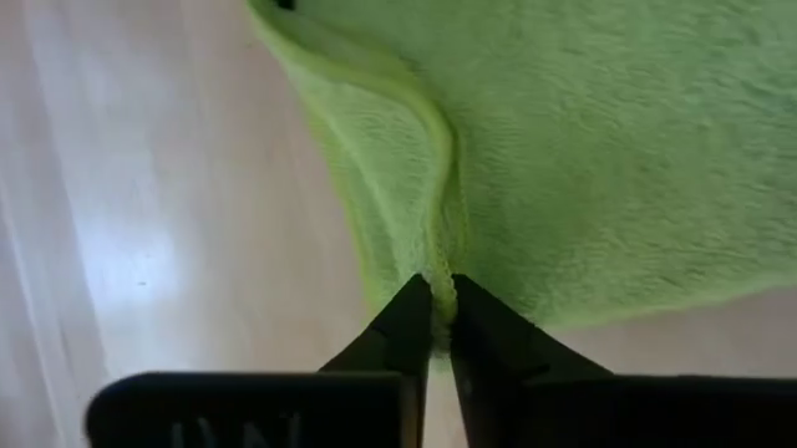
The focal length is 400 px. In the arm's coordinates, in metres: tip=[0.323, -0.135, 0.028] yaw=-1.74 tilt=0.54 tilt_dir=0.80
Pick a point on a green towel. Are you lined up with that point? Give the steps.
Green towel: pixel (557, 135)
Going straight down, the gripper lands at: (476, 277)
Offset right in the picture ≈ 0.027 m
Offset up in the picture ≈ 0.046 m
Picture right, in the arm's axes = (cos(yaw), sin(yaw)) = (cos(-1.74), sin(-1.74)) = (-0.168, -0.986)
Picture up, in the arm's axes = (-sin(yaw), cos(yaw)) = (0.986, -0.168)
Move = offset right * picture right + offset up * picture up = 0.027 * (-0.168, -0.986) + 0.046 * (0.986, -0.168) = (0.041, -0.034) m
Goal = tip + move = (0.323, -0.135) + (0.041, -0.034) = (0.364, -0.169) m
Length of the move = sqrt(0.041^2 + (-0.034)^2) = 0.053 m
Lined up (within 0.02 m)? 0.053 >= 0.02, so no
